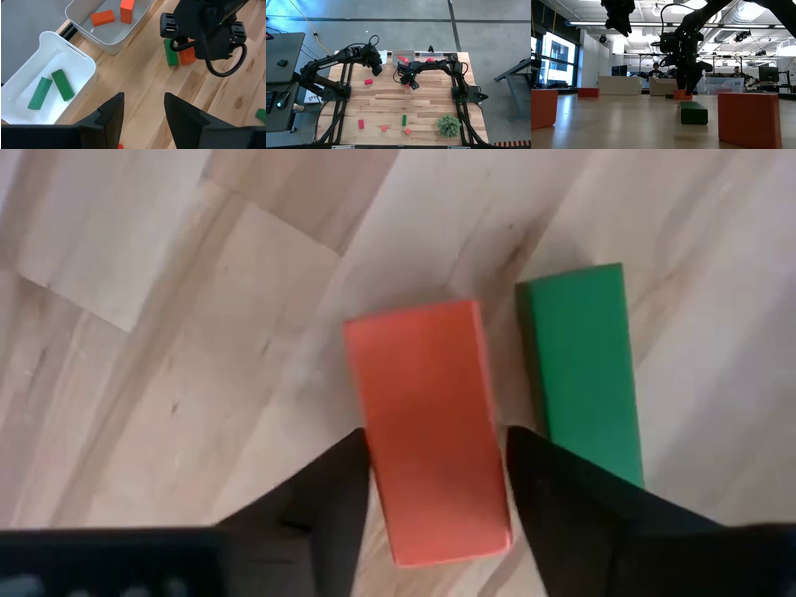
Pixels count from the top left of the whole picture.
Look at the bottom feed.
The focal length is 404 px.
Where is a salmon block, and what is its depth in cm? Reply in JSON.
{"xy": [429, 442], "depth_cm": 9.0}
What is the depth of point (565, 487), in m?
0.073
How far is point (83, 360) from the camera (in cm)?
11.9
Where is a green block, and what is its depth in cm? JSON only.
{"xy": [579, 365], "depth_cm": 10.3}
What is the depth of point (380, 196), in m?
0.110
